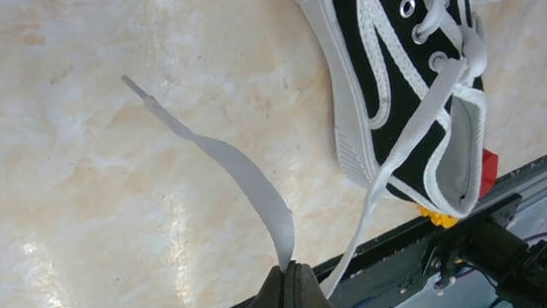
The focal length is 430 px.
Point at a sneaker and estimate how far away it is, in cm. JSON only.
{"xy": [397, 27], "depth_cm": 18.5}
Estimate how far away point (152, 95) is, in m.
0.196
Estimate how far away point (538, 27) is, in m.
0.373
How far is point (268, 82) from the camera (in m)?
0.232
